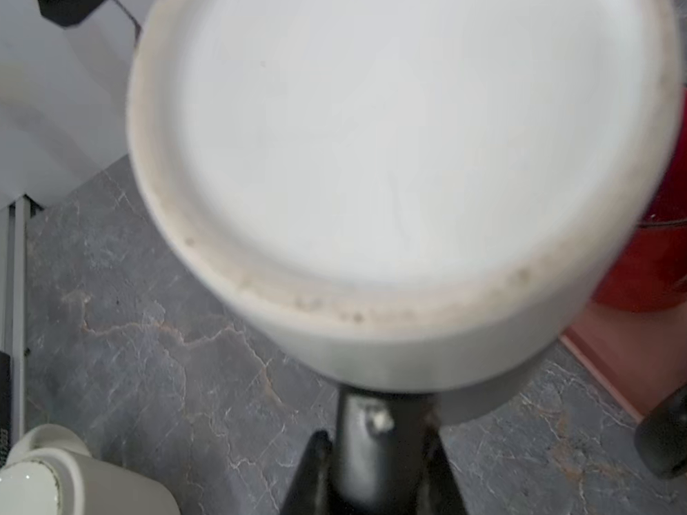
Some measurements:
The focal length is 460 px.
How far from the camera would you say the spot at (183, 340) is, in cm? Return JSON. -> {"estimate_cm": 37.0}
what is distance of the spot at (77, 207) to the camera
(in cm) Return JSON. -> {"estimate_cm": 52.4}
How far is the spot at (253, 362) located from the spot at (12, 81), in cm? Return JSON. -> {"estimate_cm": 40.4}
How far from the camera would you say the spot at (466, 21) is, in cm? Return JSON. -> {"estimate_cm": 5.3}
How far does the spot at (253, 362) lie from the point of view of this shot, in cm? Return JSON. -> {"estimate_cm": 33.5}
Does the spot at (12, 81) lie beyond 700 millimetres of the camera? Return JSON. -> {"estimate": false}
